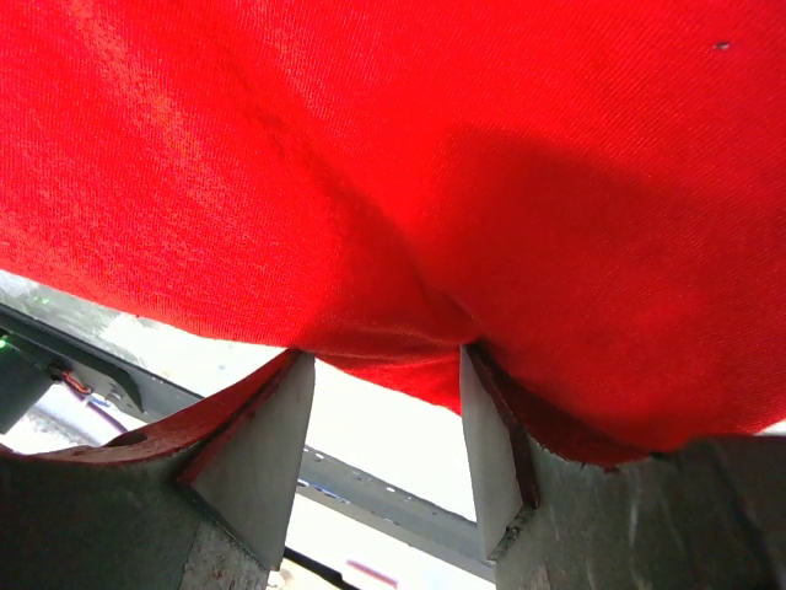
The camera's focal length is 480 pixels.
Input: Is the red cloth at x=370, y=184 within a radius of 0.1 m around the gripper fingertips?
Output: Yes
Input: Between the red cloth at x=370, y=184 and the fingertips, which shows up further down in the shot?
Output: The fingertips
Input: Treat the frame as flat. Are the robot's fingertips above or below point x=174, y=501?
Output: Above
